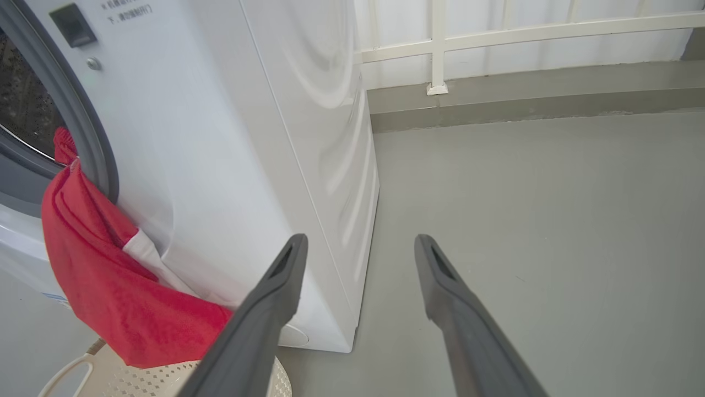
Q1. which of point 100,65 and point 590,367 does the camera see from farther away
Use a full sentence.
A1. Given point 100,65 and point 590,367, the farther one from the lens is point 590,367.

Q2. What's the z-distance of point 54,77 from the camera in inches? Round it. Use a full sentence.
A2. The scene depth at point 54,77 is 7 inches.

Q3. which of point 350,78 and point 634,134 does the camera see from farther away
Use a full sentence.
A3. Between point 634,134 and point 350,78, the one that lies farther from the camera is point 634,134.

